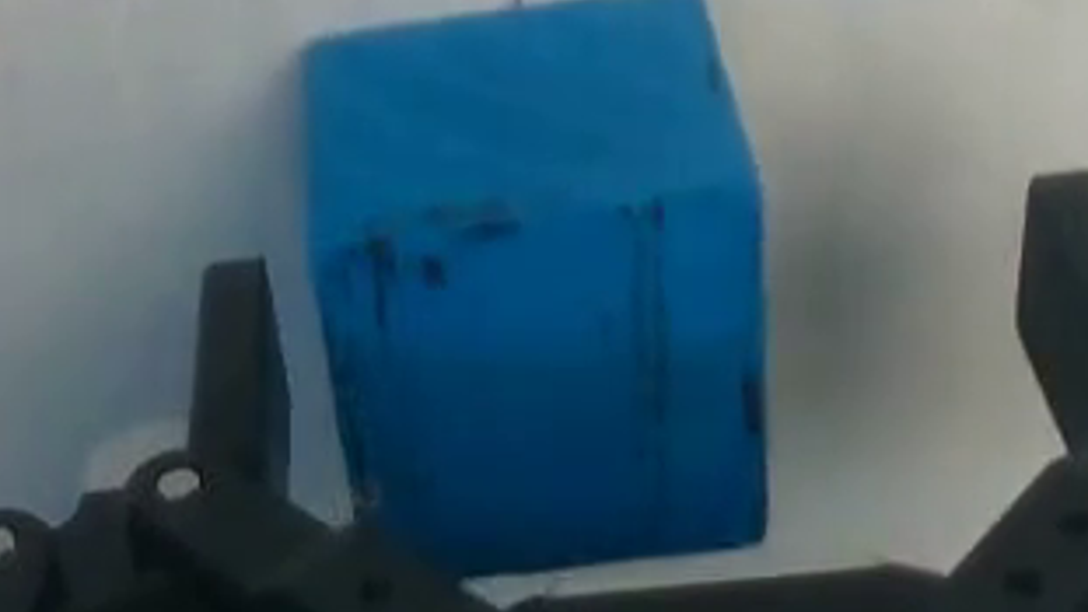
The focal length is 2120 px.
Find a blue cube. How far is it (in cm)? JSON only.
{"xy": [533, 271], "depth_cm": 22.8}
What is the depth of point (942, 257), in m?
0.287
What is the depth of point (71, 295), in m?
0.286
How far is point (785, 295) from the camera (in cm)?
29.0
